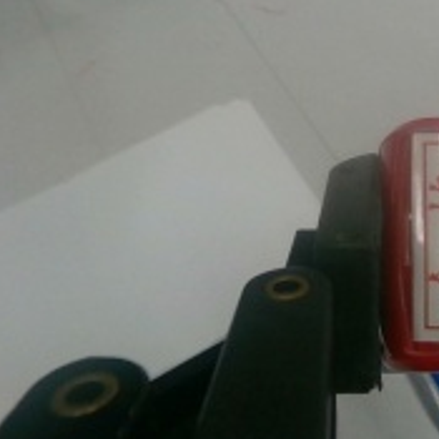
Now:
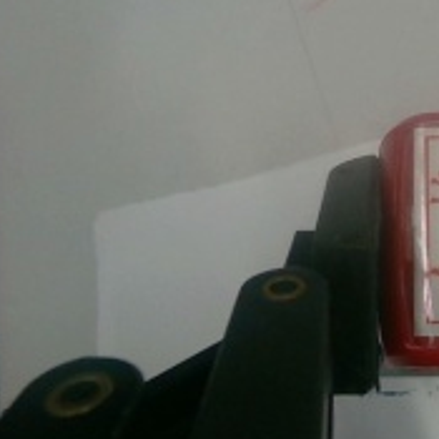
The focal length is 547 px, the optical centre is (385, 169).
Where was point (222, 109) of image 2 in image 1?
[20, 155]
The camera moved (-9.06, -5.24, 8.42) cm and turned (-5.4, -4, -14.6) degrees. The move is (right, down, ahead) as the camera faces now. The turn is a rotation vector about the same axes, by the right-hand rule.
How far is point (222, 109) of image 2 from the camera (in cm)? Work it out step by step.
In image 1: (20, 155)
Lens distortion: small
Corrected for the turn = (20, 155) rotated by (5.4, 4, 14.6) degrees = (89, 21)
Shift in x = 89 − 222 = -133 px
Pixels from centre = 89 − 385 = -296 px
Depth = (focal length × move right − pixels from centre × move ahead) ÷ shift = (547 × (-9.06) − (-296) × 8.42) ÷ (-133) = (-4955.82 − (-2492.32)) ÷ (-133) = -2463.5 ÷ (-133) = 18.5 cm
